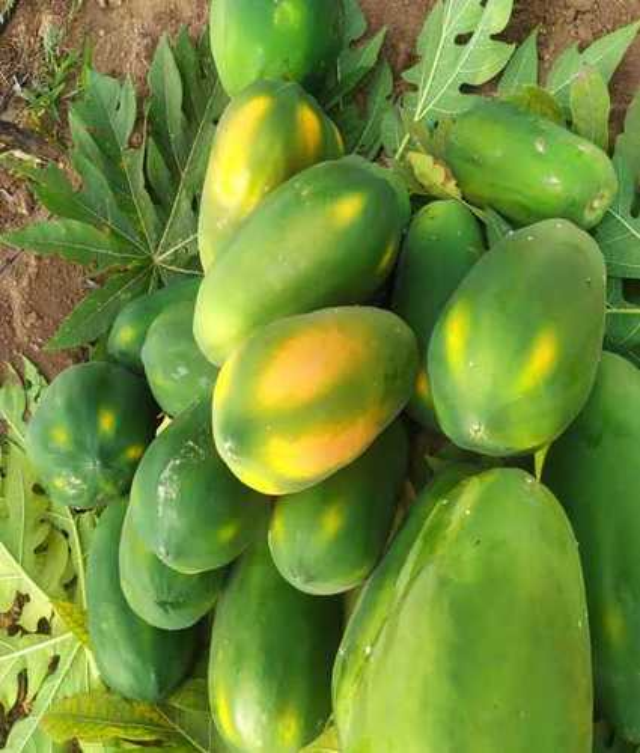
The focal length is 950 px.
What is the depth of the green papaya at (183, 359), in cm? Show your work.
Opposite edges: (160, 314), (192, 405)
Real size ≈ 12.6 cm
Size in pixels = √((192 − 160)² + (405 − 314)²) = 96 px
Depth = focal length × real size ÷ size in pixels = 950 × 12.6 ÷ 96 = 124.7 cm
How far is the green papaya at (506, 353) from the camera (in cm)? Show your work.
Opposite edges: (521, 228), (521, 454)
Real size ≈ 22.2 cm
Size in pixels = 454 − 228 = 226 px
Depth = focal length × real size ÷ size in pixels = 950 × 22.2 ÷ 226 = 93.3 cm
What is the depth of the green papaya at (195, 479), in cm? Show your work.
Opposite edges: (157, 435), (232, 561)
Real size ≈ 16.6 cm
Size in pixels = √((232 − 157)² + (561 − 435)²) = 147 px
Depth = focal length × real size ÷ size in pixels = 950 × 16.6 ÷ 147 = 107.3 cm
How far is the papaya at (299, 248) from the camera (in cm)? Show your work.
Opposite edges: (195, 304), (406, 213)
Real size ≈ 25.7 cm
Size in pixels = √((406 − 195)² + (304 − 213)²) = 230 px
Depth = focal length × real size ÷ size in pixels = 950 × 25.7 ÷ 230 = 106.2 cm
